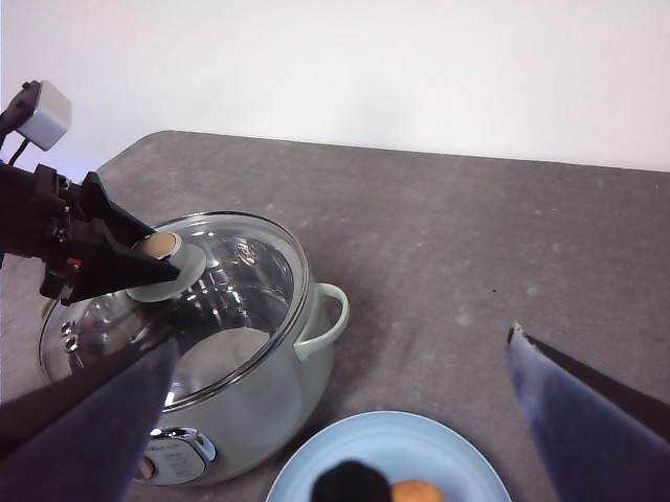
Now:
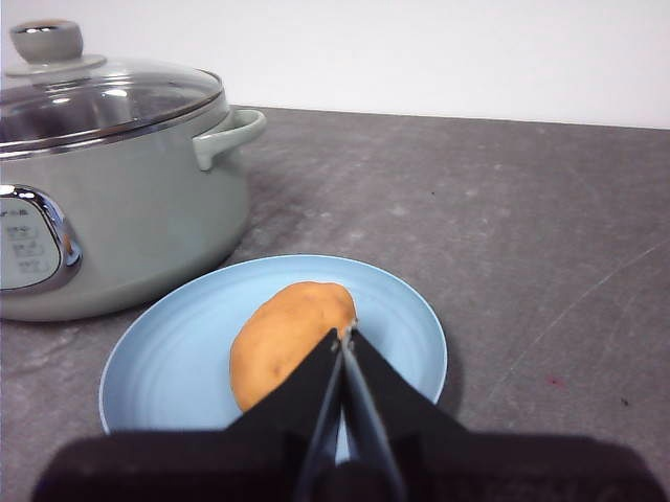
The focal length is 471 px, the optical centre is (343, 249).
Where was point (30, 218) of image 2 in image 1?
[182, 447]
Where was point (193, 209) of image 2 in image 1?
[296, 392]
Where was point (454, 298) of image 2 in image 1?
[524, 450]
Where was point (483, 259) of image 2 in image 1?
hidden
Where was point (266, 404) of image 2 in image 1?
on the gripper
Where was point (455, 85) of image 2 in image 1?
[509, 128]
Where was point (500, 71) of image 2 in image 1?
[557, 118]
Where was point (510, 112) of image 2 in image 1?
[566, 154]
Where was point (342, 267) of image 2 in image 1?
[424, 424]
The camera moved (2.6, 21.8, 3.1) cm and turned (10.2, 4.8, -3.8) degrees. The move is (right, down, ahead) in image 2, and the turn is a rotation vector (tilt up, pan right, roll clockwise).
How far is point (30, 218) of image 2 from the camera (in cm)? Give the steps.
Match in image 1: (182, 447)
Lens distortion: small
Without the rotation = (182, 447) rotated by (-10.2, -4.8, 3.8) degrees = (100, 550)
Shift in y = 550 − 218 = 332 px
Pixels from centre = 550 − 249 = 301 px
Depth = (focal length × move down − pixels from centre × move ahead) / shift = (471 × 21.8 − 301 × 3.1) / 332 = (10267.8 − 933.1) / 332 = 9334.7 / 332 = 28.1 cm
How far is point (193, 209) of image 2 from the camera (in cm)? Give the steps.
Match in image 1: (296, 392)
Lens distortion: small
Without the rotation = (296, 392) rotated by (-10.2, -4.8, 3.8) degrees = (237, 487)
Shift in y = 487 − 209 = 278 px
Pixels from centre = 487 − 249 = 238 px
Depth = (focal length × move down − pixels from centre × move ahead) / shift = (471 × 21.8 − 238 × 3.1) / 278 = (10267.8 − 737.8) / 278 = 9530 / 278 = 34.3 cm
